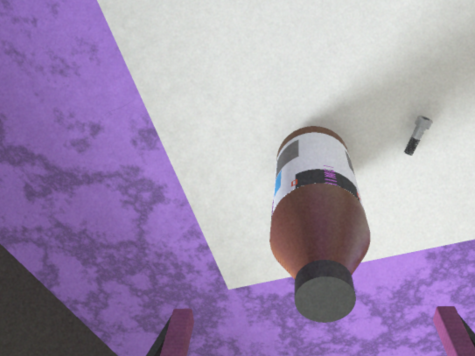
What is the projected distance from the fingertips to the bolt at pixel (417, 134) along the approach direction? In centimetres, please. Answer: 20.7 cm.
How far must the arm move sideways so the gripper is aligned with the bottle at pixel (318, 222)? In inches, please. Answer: Right: 0.4 in.
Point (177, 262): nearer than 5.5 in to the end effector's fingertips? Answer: No.
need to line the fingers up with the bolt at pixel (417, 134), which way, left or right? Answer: Right.
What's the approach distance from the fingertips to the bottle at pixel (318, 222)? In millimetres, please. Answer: 89 mm.
